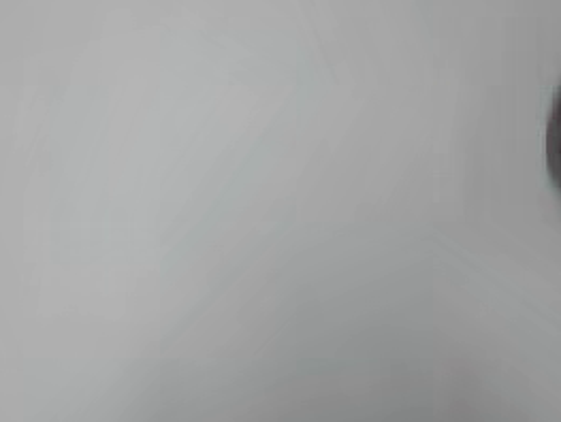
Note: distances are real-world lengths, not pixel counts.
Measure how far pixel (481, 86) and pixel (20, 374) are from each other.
159mm
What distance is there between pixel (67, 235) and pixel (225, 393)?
67mm
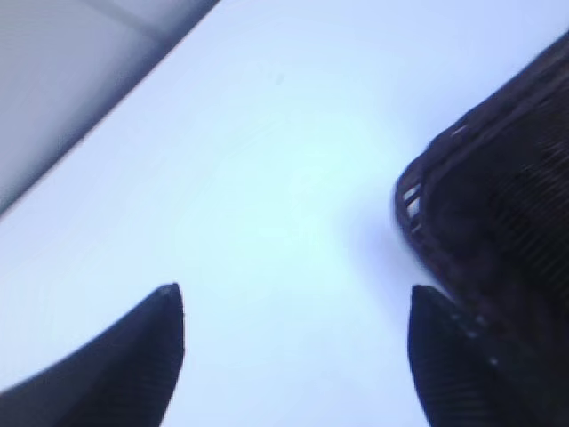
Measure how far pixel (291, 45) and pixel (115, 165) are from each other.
181mm
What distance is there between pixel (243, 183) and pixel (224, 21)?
127mm
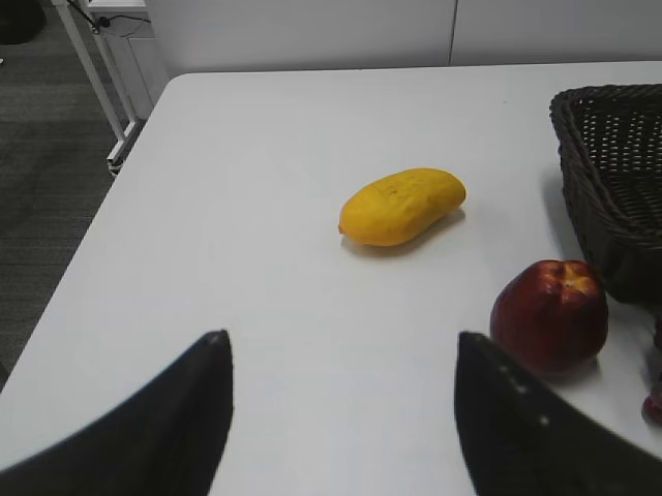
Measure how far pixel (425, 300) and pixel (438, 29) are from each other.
400mm
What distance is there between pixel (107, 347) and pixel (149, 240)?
118mm
